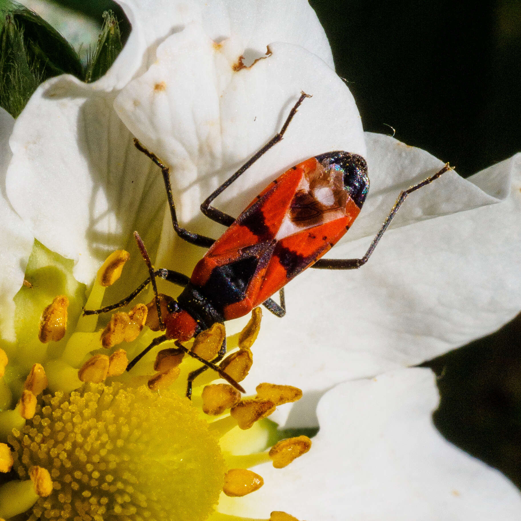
Report the depth value at the red and black bug at column 261, row 244.
3.9 centimetres.

